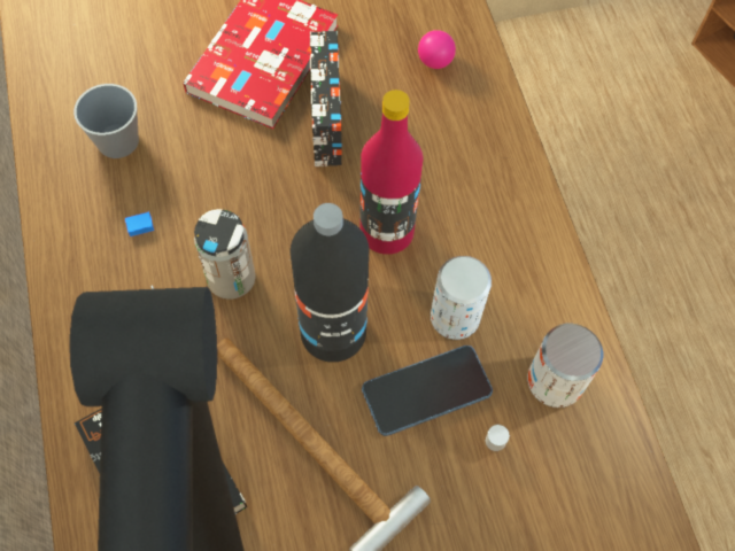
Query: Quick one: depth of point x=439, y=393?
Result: roughly 1.21m
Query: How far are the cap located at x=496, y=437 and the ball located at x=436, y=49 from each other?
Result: roughly 0.59m
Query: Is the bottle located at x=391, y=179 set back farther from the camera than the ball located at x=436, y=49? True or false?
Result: false
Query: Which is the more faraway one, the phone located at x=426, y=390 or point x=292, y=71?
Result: point x=292, y=71
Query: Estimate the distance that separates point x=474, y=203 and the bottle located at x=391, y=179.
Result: roughly 0.24m
